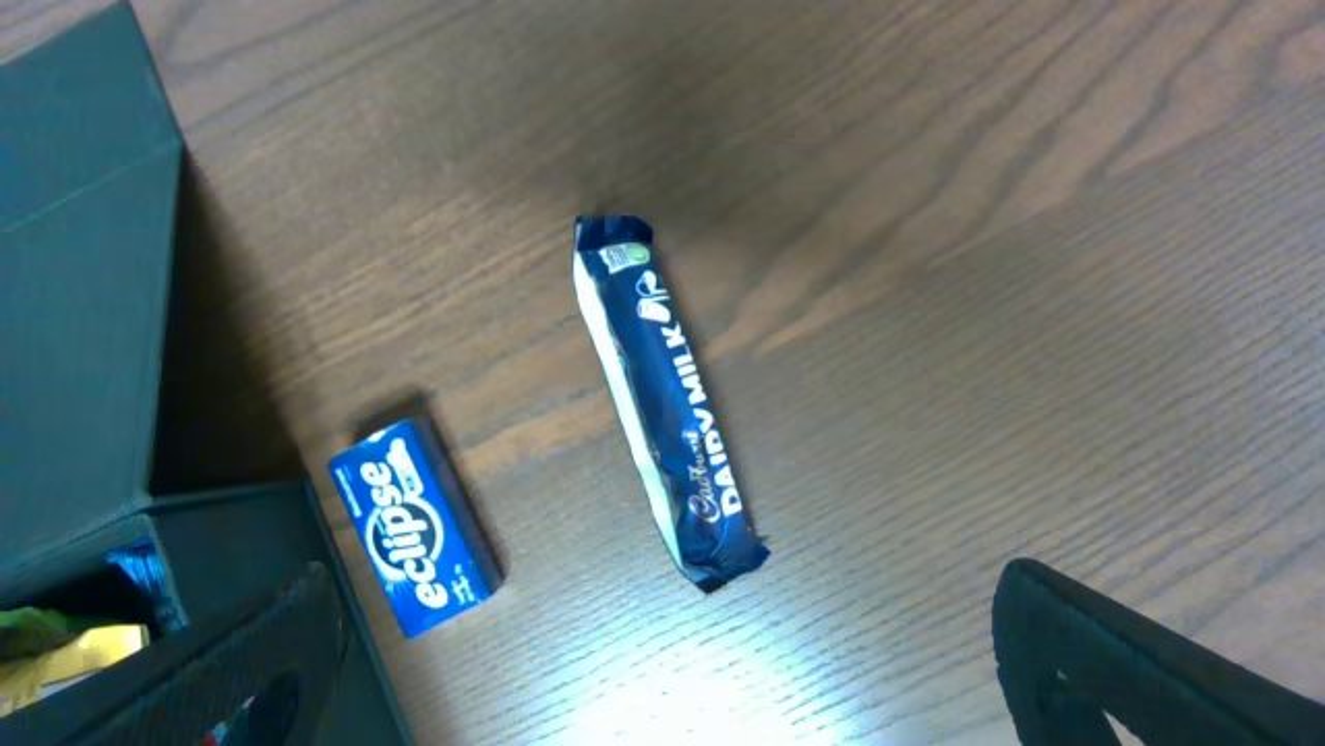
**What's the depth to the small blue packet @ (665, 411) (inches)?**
9.8 inches

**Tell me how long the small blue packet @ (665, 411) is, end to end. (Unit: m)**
0.145 metres

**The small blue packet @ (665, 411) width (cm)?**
3.4 centimetres

